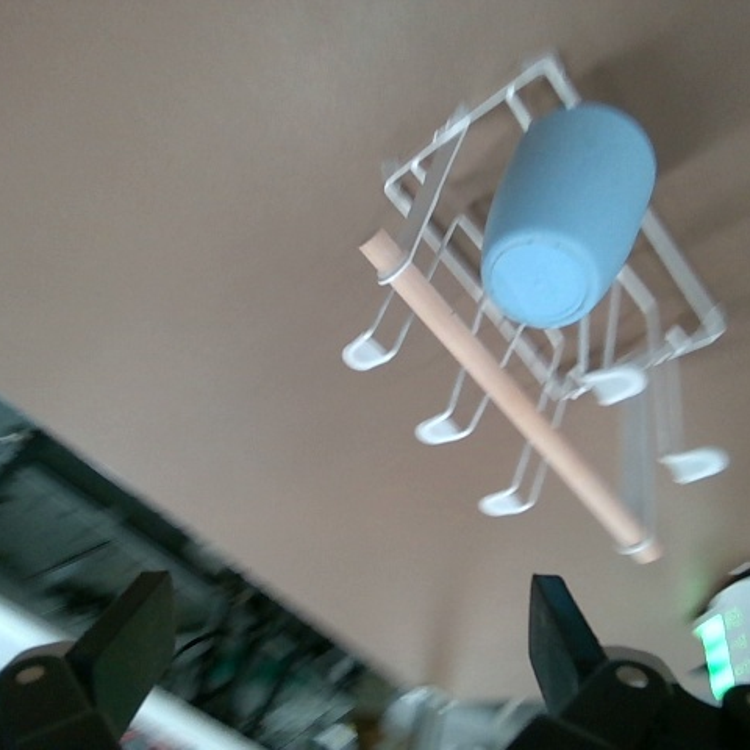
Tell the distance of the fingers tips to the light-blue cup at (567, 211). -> The light-blue cup at (567, 211) is 7.1 inches away.
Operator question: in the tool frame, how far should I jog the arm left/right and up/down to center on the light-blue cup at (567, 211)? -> It's 3.3 inches to the right and 4.9 inches up in the gripper's frame.
